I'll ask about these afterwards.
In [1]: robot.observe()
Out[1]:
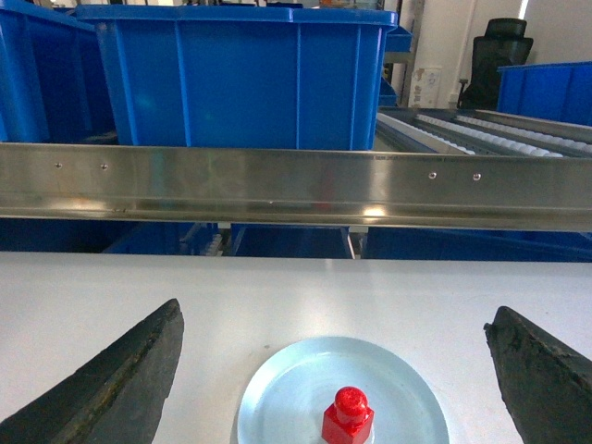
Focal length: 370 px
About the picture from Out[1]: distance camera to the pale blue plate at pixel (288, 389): 0.367 metres
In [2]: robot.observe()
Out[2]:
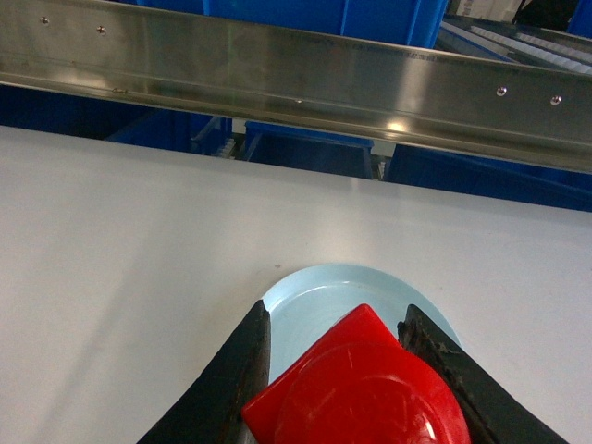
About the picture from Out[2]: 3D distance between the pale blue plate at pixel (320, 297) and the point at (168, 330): 0.136 metres
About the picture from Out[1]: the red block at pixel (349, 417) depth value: 0.293 metres
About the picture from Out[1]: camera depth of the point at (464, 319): 0.462 metres
